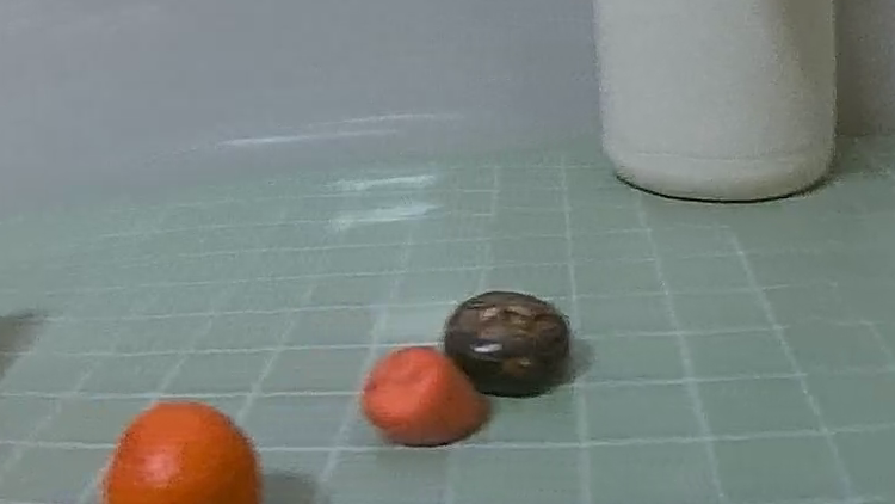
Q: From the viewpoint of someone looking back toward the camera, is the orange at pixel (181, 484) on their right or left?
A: right
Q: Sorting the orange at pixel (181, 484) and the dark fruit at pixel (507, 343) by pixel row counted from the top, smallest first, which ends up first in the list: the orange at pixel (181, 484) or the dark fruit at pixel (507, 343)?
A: the dark fruit
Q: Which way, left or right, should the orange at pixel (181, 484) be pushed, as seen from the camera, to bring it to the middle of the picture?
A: right
